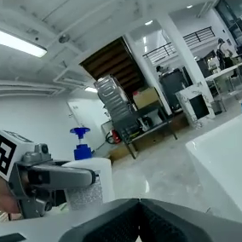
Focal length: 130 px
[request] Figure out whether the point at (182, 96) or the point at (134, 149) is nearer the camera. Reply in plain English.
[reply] Between the point at (134, 149) and the point at (182, 96), the lens is nearest to the point at (182, 96).
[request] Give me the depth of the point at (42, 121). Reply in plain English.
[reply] The camera is separated from the point at (42, 121) by 10.2 ft.
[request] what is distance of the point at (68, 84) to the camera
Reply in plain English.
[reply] The picture puts the point at (68, 84) at a depth of 13.2 ft.
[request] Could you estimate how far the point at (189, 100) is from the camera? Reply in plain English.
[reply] The picture puts the point at (189, 100) at a depth of 7.1 ft.
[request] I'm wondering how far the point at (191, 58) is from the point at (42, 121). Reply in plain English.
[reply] From the point at (42, 121) to the point at (191, 58) it is 12.5 ft.
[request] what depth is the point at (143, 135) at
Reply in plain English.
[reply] The depth of the point at (143, 135) is 8.3 ft.
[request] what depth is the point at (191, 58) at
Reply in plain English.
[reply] The point at (191, 58) sits 7.9 ft from the camera.
